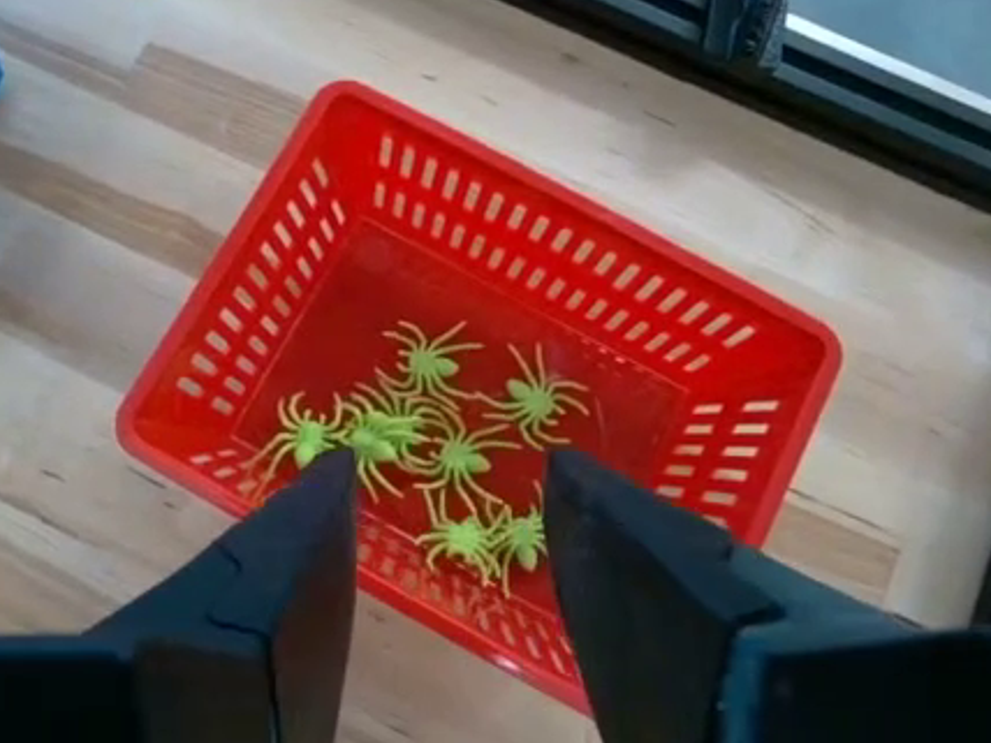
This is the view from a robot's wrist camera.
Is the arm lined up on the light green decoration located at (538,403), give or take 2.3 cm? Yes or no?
No
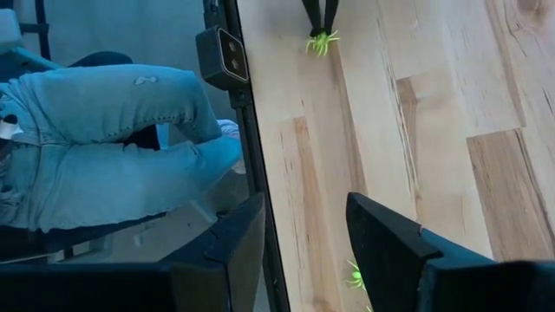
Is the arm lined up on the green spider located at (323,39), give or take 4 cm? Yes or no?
No
